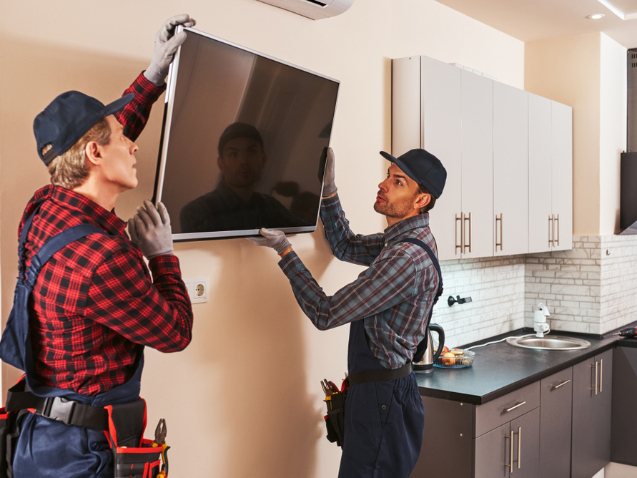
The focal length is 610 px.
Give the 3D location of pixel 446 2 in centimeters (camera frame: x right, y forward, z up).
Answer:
(73, 351, 135)

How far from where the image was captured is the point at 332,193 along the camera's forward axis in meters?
2.42

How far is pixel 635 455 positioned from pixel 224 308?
3325mm

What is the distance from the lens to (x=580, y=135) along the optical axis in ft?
14.1

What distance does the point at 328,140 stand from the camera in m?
2.31

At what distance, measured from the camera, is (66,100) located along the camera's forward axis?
51.6 inches

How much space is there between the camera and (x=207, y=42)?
1.66 meters

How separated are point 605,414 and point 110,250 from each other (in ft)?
12.2

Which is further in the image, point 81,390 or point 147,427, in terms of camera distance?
point 147,427

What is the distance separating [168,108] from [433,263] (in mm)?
1120

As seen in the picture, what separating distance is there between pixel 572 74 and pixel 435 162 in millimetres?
2488

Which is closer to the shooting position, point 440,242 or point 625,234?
point 440,242

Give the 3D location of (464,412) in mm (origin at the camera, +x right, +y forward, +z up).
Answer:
(633, 2662, -752)

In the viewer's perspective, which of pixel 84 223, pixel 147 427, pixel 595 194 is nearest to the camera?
pixel 84 223

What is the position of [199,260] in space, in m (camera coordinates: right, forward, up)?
(-0.39, 2.00, -0.07)

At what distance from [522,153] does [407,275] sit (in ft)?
6.04

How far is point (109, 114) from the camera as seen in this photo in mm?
1328

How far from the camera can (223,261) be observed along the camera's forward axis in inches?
82.0

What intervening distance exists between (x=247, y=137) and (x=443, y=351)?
1.84 meters

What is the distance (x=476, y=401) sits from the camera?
262 centimetres

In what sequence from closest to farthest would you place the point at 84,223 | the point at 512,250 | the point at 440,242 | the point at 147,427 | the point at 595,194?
the point at 84,223
the point at 147,427
the point at 440,242
the point at 512,250
the point at 595,194

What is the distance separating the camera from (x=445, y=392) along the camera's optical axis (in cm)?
272
